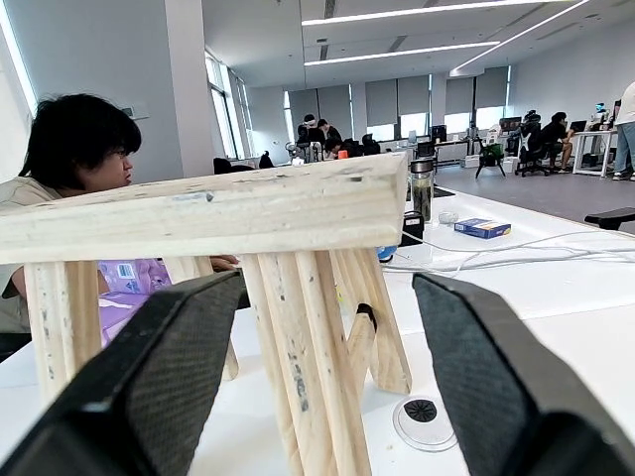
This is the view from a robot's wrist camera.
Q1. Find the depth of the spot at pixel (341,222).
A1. Roughly 10.6 cm

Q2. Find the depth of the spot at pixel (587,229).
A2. Roughly 70.2 cm

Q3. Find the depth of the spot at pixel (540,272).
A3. Roughly 53.4 cm

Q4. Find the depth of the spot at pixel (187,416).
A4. Roughly 6.7 cm

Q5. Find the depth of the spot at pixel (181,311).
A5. Roughly 6.5 cm

